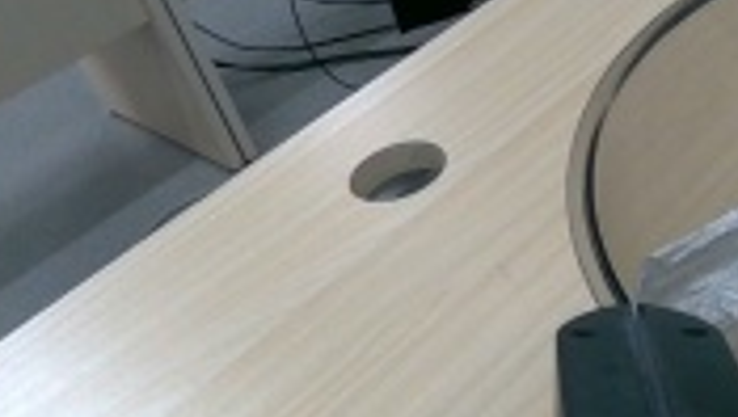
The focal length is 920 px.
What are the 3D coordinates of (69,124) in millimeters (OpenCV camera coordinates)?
(-669, -183, 2335)

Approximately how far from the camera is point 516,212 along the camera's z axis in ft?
1.342

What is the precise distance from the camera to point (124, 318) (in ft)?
1.451

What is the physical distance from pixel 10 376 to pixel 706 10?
35.6 centimetres

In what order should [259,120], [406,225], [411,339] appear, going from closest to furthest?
[411,339] < [406,225] < [259,120]

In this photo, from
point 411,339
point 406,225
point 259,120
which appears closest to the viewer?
point 411,339

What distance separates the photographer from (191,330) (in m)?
0.418

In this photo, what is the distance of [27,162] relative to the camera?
7.363 feet

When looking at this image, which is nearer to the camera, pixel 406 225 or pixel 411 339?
pixel 411 339

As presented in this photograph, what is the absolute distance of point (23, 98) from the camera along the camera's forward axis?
8.316 feet

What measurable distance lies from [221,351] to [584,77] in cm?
23.3

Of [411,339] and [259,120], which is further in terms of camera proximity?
[259,120]

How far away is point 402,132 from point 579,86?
96mm

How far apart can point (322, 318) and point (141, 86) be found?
1.713 meters

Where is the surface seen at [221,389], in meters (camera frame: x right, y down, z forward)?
(-0.058, 0.073, 0.380)

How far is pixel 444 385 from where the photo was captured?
339 millimetres

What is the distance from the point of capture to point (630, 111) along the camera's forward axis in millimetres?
168

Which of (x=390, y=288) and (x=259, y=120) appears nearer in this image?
(x=390, y=288)

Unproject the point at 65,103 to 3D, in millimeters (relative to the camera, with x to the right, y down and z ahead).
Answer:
(-703, -240, 2430)

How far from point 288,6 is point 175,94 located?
25.96 inches

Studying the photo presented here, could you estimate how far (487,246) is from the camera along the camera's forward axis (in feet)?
1.299

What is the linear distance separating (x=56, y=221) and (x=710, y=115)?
1.922 m

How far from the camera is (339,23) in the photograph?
227.4 cm
